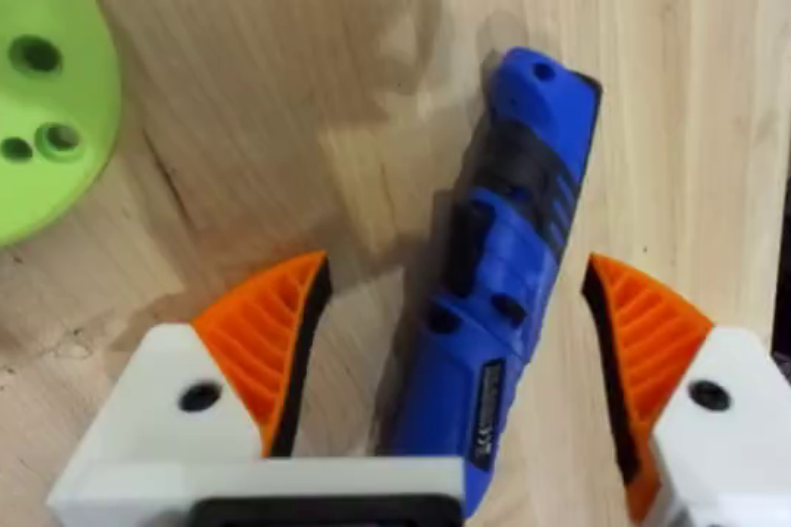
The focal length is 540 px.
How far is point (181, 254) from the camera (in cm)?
17.2
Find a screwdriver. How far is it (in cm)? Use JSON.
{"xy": [502, 278], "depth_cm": 20.7}
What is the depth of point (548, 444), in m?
0.305
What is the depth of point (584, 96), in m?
0.203
